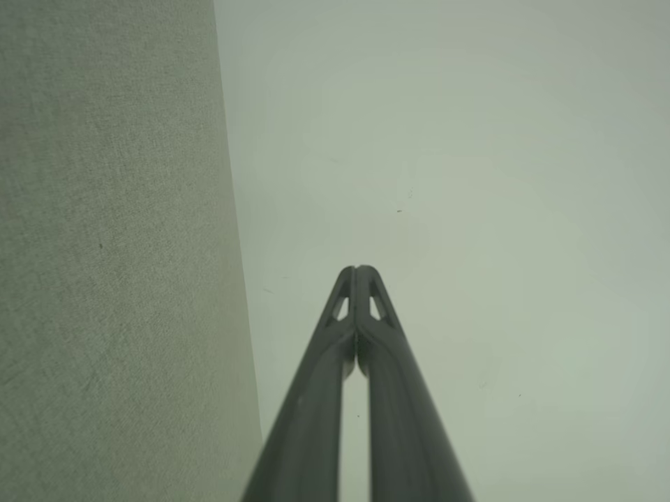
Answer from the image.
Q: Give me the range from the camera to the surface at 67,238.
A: 6.1 inches
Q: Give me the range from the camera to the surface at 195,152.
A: 10.6 inches
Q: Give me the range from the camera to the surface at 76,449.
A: 6.8 inches
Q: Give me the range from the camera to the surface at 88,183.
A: 6.5 inches
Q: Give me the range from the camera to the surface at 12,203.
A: 5.2 inches
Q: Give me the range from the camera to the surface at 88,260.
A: 6.7 inches
